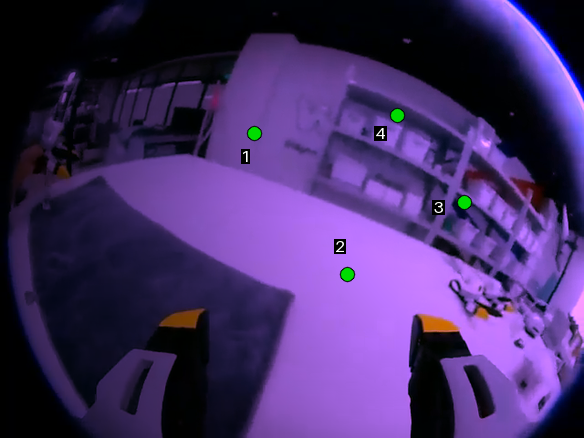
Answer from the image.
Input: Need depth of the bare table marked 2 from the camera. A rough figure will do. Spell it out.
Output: forty-two centimetres
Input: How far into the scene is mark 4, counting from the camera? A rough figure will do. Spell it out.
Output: one hundred ninety-two centimetres
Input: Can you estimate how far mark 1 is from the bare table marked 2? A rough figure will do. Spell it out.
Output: two hundred fifty centimetres
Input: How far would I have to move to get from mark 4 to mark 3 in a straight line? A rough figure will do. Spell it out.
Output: one hundred sixty-five centimetres
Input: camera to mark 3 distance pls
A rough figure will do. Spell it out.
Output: two hundred seventeen centimetres
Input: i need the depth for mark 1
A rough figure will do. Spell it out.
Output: two hundred thirty-five centimetres
